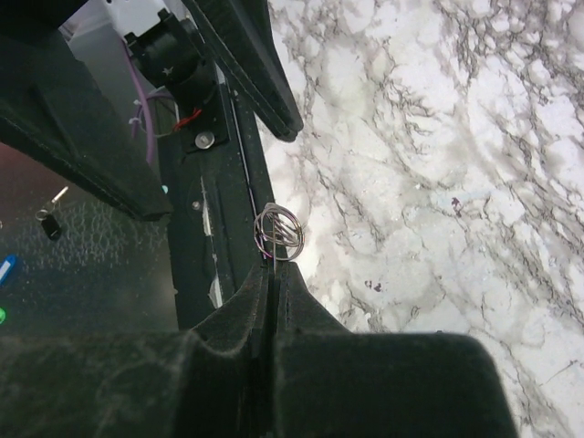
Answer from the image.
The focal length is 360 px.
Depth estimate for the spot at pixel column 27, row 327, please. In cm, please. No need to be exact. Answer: 50
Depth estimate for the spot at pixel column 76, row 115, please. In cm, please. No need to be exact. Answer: 11
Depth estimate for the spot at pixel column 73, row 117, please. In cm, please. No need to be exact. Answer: 11
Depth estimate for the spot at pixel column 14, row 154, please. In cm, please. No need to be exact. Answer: 62
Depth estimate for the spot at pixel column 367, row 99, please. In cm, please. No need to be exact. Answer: 49
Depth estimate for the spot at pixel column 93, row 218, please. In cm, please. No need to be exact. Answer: 53
